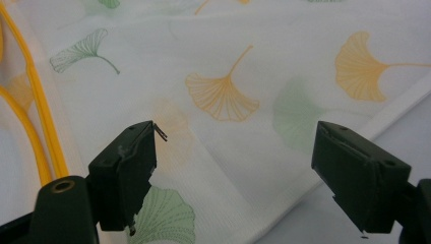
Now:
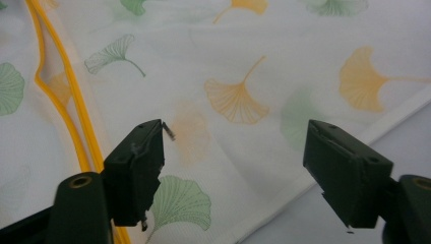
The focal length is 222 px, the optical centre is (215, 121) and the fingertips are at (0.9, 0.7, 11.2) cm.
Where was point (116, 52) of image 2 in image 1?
[87, 48]
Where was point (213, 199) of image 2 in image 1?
[198, 211]
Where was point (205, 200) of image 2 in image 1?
[188, 213]
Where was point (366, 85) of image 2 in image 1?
[365, 74]
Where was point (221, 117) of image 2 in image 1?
[205, 114]
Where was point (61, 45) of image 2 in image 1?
[24, 42]
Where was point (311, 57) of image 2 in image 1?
[303, 45]
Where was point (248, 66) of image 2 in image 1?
[234, 57]
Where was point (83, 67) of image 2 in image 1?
[48, 65]
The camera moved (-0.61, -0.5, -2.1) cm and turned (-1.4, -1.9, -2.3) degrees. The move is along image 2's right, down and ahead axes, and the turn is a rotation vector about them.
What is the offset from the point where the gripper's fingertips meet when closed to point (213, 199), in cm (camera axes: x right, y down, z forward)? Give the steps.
Match in image 1: (198, 211)
Lens distortion: small
With the camera's turn undone = (198, 211) rotated by (1.4, 1.9, 2.3) degrees = (202, 204)
Disparity in x = 202 - 213 = -11 px
Pixels from centre = 202 - 215 = -13 px
Depth = (focal length × move right - pixels from centre × move ahead) / disparity = (222 × (-0.61) - (-13) × (-2.1)) / (-11) = (-135.42 - 27.3) / (-11) = -162.72 / (-11) = 14.8 cm
Right of the camera = (x - centre x) × depth / focal length = (213 - 215) × 14.8 / 222 = -0.1 cm
Down from the camera = (y - centre y) × depth / focal length = (199 - 121) × 14.8 / 222 = 5.2 cm
Offset = (right, down, depth) - fingertips = (-0.1, 5.2, 14.8) - (0.9, 0.7, 11.2) = (-1.0, 4.5, 3.6) cm
Between the fingers? no
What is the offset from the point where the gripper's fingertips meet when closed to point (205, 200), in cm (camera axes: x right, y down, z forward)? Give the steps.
Match in image 1: (188, 213)
Lens distortion: small
With the camera's turn undone = (188, 213) rotated by (1.4, 1.9, 2.3) degrees = (192, 205)
Disparity in x = 192 - 205 = -13 px
Pixels from centre = 192 - 215 = -23 px
Depth = (focal length × move right - pixels from centre × move ahead) / disparity = (222 × (-0.61) - (-23) × (-2.1)) / (-13) = (-135.42 - 48.3) / (-13) = -183.72 / (-13) = 14.1 cm
Right of the camera = (x - centre x) × depth / focal length = (205 - 215) × 14.1 / 222 = -0.6 cm
Down from the camera = (y - centre y) × depth / focal length = (200 - 121) × 14.1 / 222 = 5.0 cm
Offset = (right, down, depth) - fingertips = (-0.6, 5.0, 14.1) - (0.9, 0.7, 11.2) = (-1.5, 4.3, 2.9) cm
Between the fingers? no
